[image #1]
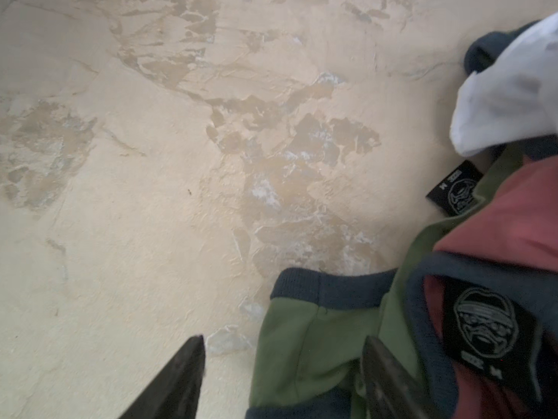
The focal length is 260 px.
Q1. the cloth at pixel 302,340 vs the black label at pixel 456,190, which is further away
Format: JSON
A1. {"estimate": "black label"}

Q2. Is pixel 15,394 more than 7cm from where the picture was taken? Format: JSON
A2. {"estimate": true}

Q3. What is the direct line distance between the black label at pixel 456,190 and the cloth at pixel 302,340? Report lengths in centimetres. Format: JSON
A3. {"estimate_cm": 13.2}

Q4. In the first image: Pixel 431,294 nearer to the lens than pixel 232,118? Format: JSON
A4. {"estimate": true}

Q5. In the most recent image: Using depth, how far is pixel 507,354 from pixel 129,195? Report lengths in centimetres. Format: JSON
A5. {"estimate_cm": 22.1}

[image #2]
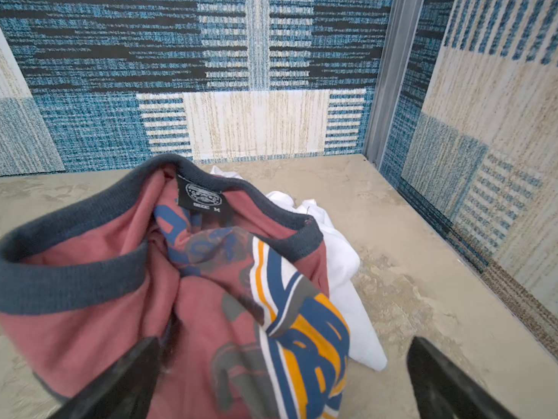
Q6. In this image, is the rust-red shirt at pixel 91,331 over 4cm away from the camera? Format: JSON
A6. {"estimate": true}

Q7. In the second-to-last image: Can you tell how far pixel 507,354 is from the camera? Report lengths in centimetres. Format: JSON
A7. {"estimate_cm": 9.7}

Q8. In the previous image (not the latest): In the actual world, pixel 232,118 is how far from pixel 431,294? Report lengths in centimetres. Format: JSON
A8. {"estimate_cm": 17.0}

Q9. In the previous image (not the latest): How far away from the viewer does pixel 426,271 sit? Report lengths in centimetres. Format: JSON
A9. {"estimate_cm": 12.6}

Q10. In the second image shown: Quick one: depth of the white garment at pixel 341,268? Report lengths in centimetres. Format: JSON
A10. {"estimate_cm": 22.0}

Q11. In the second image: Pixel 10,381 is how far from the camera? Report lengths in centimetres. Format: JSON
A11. {"estimate_cm": 19.2}

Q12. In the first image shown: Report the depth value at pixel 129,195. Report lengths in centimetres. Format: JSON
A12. {"estimate_cm": 18.4}

